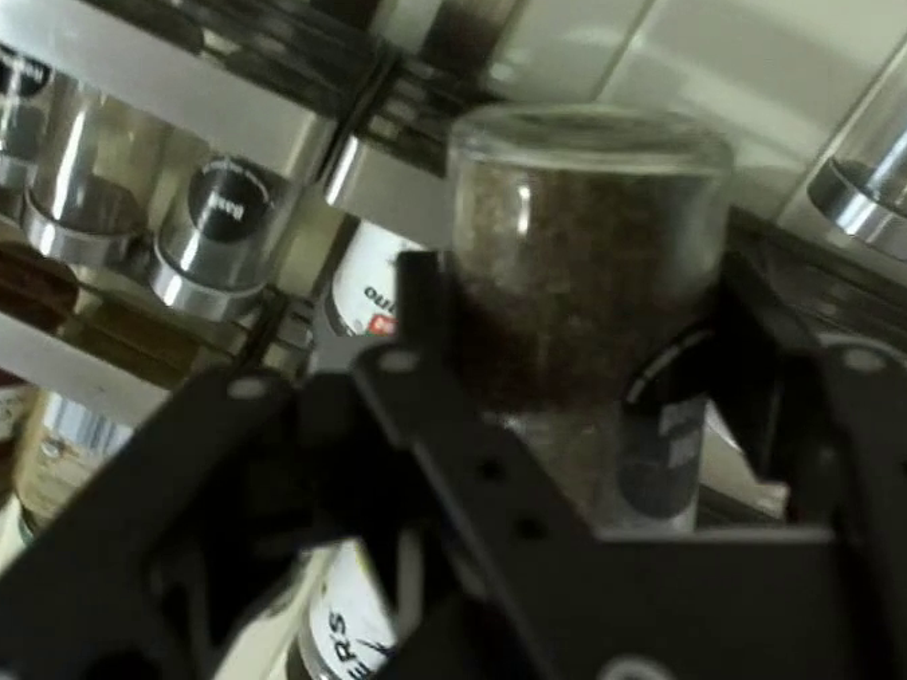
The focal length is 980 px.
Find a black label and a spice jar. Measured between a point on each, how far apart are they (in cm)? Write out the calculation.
Black label: pixel (231, 192), depth ≈ 32.7 cm
Spice jar: pixel (588, 181), depth ≈ 13.1 cm
Difference across the image ≈ 7.8 cm
Depth difference = 32.7 - 13.1 = 19.6 cm
Distance = sqrt(difference across the image^2 + depth difference^2) = sqrt(7.8^2 + 19.6^2) = 21.1 cm
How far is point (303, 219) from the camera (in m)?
0.406
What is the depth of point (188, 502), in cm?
9.6
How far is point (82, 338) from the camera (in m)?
0.371
